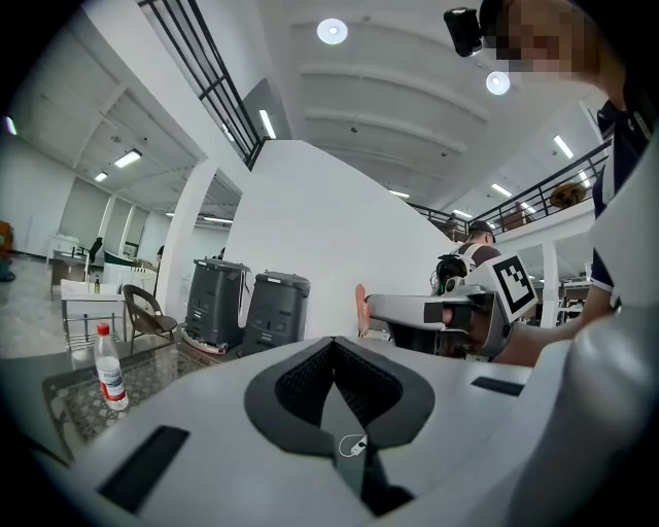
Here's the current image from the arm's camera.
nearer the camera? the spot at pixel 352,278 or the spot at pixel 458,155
the spot at pixel 352,278

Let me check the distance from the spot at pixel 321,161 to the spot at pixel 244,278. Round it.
around 2.3 m

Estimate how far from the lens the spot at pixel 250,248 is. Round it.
around 2.3 m

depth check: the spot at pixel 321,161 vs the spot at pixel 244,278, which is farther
the spot at pixel 321,161

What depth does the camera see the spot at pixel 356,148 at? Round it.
around 4.9 m

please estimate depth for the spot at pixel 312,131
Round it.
around 4.4 m

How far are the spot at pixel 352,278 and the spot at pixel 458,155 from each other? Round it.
around 5.9 m

